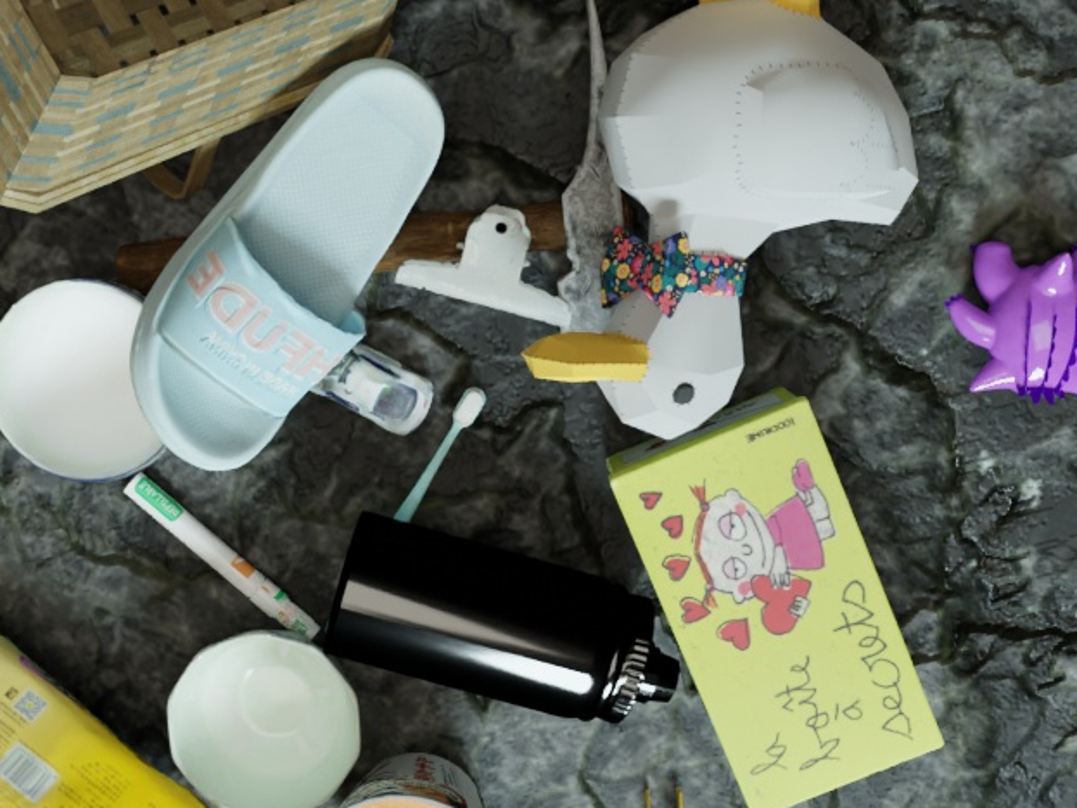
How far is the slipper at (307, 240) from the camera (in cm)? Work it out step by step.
Edge pixels: (434, 100), (155, 434)
Physical size across the view: about 23.5 cm
Size in the image = sqrt((434 - 155)^2 + (434 - 100)^2) = 435 px
Focal length: about 1590 px
Depth = focal length * physical size / size in the image = 1590 * 23.5 / 435 = 85.9 cm
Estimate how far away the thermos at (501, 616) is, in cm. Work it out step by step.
Edge pixels: (339, 580), (678, 675)
Physical size across the view: about 20.6 cm
Size in the image = sqrt((678 - 339)^2 + (675 - 580)^2) = 352 px
Depth = focal length * physical size / size in the image = 1590 * 20.6 / 352 = 93.1 cm
